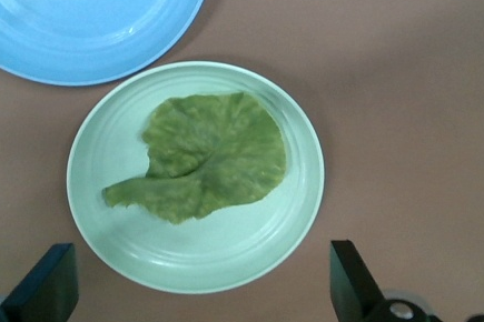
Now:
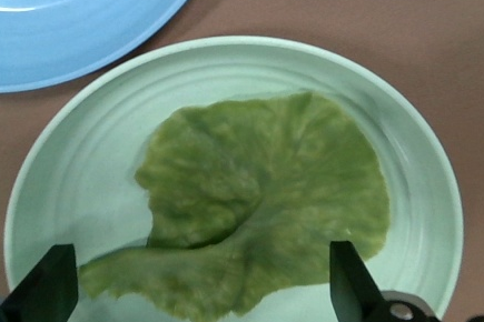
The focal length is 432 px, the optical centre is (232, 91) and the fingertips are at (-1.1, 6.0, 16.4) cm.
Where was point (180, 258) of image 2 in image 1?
[165, 183]
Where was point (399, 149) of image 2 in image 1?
[293, 126]
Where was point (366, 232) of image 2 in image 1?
[273, 174]
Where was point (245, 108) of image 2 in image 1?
[205, 99]
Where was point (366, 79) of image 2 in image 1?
[273, 88]
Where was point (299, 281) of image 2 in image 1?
[234, 202]
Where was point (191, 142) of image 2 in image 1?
[174, 117]
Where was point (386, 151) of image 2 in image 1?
[286, 127]
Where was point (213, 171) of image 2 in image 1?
[186, 134]
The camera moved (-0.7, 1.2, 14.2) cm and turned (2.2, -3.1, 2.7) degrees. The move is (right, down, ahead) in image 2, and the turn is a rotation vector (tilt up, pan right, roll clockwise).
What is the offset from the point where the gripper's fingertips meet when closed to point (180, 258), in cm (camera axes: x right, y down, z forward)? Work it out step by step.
In image 1: (165, 183)
Lens distortion: small
Without the rotation = (165, 183) rotated by (-2.2, 3.1, -2.7) degrees = (193, 202)
Shift in y = 202 − 258 = -56 px
Pixels from centre = 202 − 91 = 111 px
Depth = (focal length × move down − pixels from centre × move ahead) / shift = (432 × 1.2 − 111 × 14.2) / (-56) = (518.4 − 1576.2) / (-56) = -1057.8 / (-56) = 18.9 cm
Right of the camera = (x − centre x) × depth / focal length = (180 − 232) × 18.9 / 432 = -2.3 cm
Down from the camera = (y − centre y) × depth / focal length = (258 − 91) × 18.9 / 432 = 7.3 cm
From the fingertips = (right, down, depth) − fingertips = (-2.3, 7.3, 18.9) − (-1.1, 6.0, 16.4) = (-1.2, 1.3, 2.5) cm
Between the fingers? no
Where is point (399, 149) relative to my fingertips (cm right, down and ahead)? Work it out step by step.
In image 1: (293, 126)
Lens distortion: small
Without the rotation = (293, 126) rotated by (-2.2, 3.1, -2.7) degrees = (319, 140)
Shift in x = 319 − 399 = -80 px
Pixels from centre = 319 − 232 = 87 px
Depth = (focal length × move right − pixels from centre × move ahead) / shift = (432 × (-0.7) − 87 × 14.2) / (-80) = (-302.4 − 1235.4) / (-80) = -1537.8 / (-80) = 19.2 cm
Right of the camera = (x − centre x) × depth / focal length = (399 − 232) × 19.2 / 432 = 7.4 cm
Down from the camera = (y − centre y) × depth / focal length = (149 − 91) × 19.2 / 432 = 2.6 cm
From the fingertips = (right, down, depth) − fingertips = (7.4, 2.6, 19.2) − (-1.1, 6.0, 16.4) = (8.5, -3.4, 2.8) cm
Between the fingers? no
